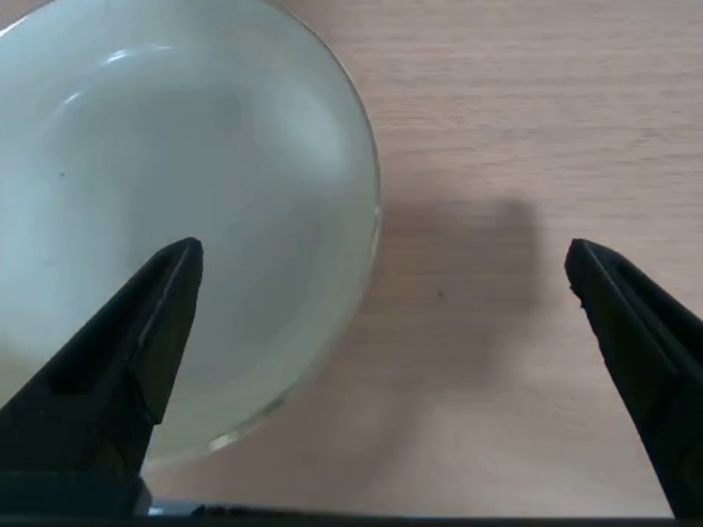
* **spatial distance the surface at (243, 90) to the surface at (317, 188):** 46 millimetres
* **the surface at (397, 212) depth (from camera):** 168 millimetres
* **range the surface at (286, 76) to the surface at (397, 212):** 62 millimetres
